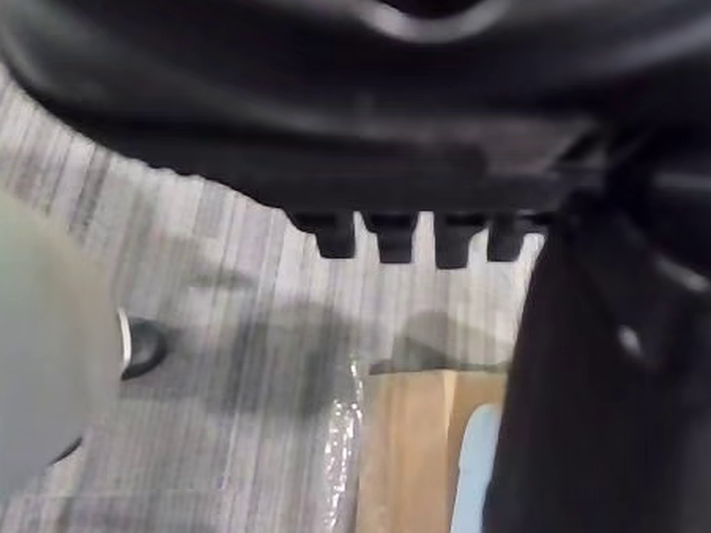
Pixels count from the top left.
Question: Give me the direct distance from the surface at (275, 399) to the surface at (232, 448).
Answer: ~76 millimetres

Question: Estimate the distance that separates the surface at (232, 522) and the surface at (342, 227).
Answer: ~607 millimetres

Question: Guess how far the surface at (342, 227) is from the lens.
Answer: ~115 millimetres

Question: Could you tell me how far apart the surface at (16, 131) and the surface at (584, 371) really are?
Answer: ~682 millimetres

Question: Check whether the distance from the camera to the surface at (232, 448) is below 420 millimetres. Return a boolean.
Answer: false

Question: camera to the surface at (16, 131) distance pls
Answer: ~585 millimetres

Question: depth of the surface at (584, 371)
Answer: ~49 millimetres

